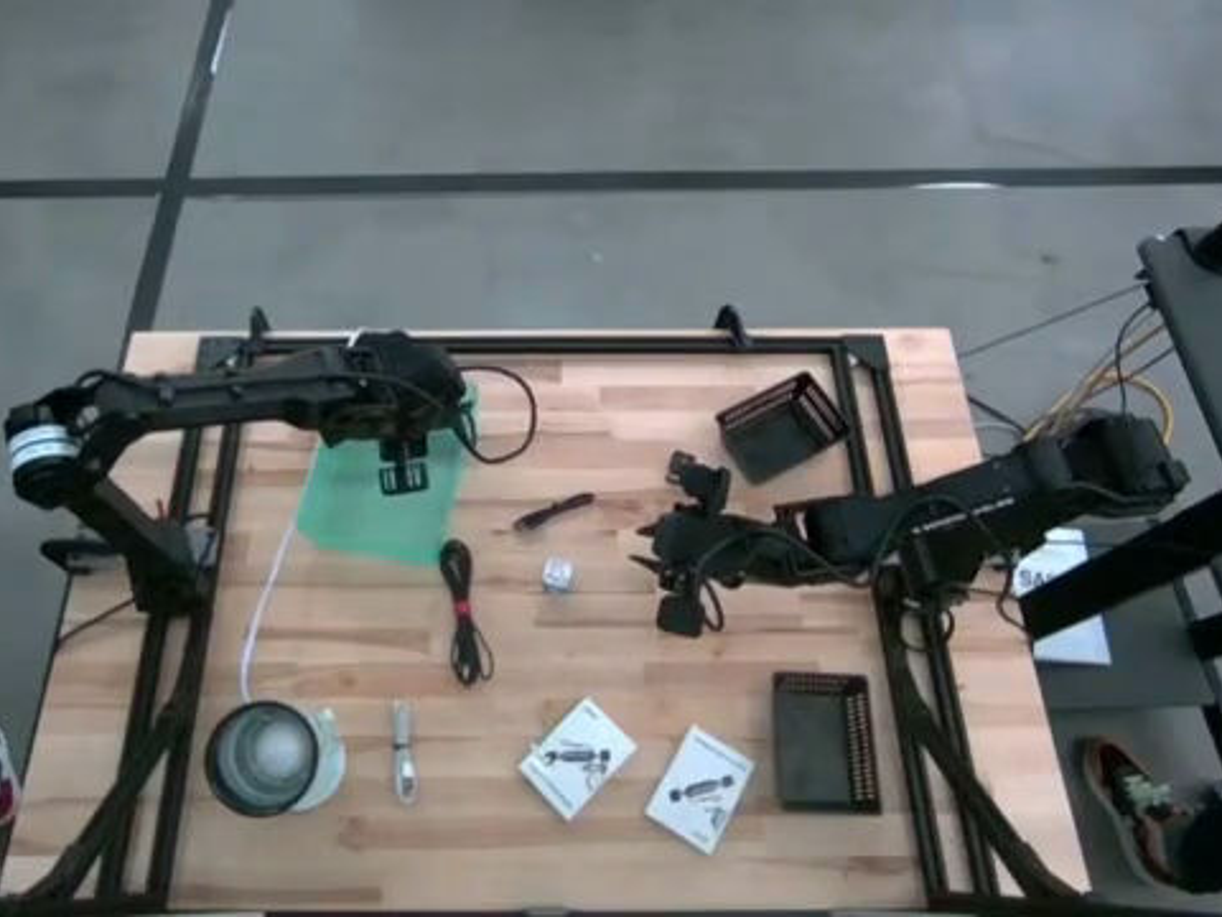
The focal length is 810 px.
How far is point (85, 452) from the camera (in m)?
0.67
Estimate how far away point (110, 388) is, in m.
0.68
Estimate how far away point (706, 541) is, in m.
0.78
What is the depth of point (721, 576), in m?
0.86
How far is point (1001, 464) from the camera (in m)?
0.70
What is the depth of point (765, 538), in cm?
74.4
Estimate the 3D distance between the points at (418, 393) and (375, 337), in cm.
15.1
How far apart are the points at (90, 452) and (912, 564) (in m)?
0.84
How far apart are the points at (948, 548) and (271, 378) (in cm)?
72.7
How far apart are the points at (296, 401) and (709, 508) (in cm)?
46.2
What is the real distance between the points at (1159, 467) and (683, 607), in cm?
43.6
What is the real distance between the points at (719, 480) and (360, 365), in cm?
41.5
